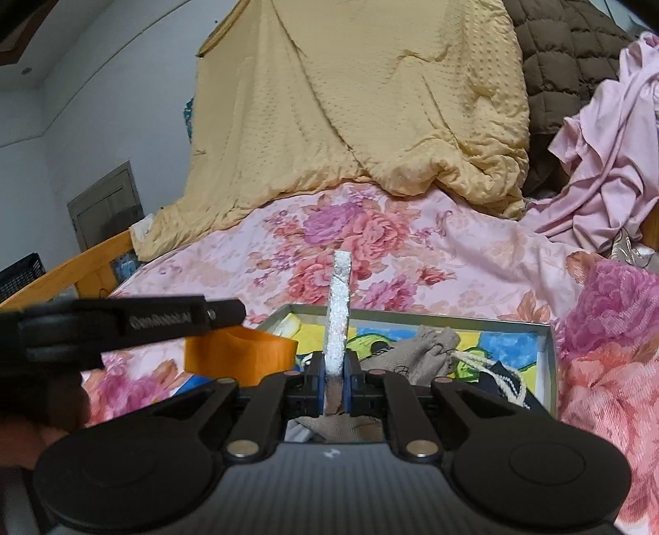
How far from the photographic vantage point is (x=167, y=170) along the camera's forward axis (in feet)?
4.260

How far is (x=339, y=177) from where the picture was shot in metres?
0.692

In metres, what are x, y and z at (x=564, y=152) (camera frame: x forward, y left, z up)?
(0.400, -0.423, 0.244)

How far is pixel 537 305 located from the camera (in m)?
0.303

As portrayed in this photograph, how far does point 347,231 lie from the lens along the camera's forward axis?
0.606 metres

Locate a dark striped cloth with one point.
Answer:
[487,379]

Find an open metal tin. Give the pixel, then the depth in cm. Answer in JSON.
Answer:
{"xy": [544, 362], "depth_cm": 24.0}

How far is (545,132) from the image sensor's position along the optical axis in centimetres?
44.3

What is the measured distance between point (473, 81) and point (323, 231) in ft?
1.627

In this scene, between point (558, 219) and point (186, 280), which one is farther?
point (186, 280)

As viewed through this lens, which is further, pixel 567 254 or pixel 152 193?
pixel 152 193

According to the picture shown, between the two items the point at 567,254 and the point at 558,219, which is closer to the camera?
the point at 567,254

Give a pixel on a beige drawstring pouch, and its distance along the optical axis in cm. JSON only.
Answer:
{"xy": [424, 358], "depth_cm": 21.5}

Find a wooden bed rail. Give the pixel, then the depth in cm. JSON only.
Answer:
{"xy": [74, 272], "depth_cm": 53.8}

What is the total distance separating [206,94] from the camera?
100.1 centimetres

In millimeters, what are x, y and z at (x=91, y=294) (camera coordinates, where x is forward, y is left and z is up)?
(587, 605, -22)

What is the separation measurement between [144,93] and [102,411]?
1.605m

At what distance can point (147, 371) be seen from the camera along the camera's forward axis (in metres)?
0.369

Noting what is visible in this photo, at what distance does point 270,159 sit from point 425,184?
44.4 cm

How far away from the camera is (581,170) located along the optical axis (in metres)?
0.309

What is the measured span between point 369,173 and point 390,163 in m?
0.075
